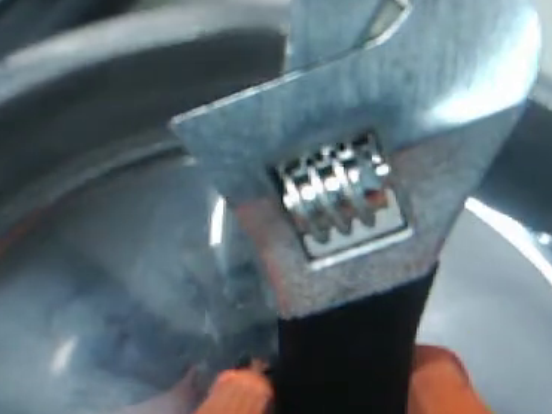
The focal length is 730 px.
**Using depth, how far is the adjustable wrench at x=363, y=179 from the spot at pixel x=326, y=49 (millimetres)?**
I'd say 18 millimetres.

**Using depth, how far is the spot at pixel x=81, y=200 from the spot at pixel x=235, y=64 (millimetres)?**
I'd say 54 millimetres.

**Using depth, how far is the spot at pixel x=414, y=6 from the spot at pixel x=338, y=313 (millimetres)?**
I'd say 44 millimetres.

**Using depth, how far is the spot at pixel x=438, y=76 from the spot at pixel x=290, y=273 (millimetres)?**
I'd say 34 millimetres.

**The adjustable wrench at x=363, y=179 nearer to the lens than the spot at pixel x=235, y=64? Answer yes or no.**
yes

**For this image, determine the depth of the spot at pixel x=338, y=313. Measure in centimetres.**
10.7 centimetres.

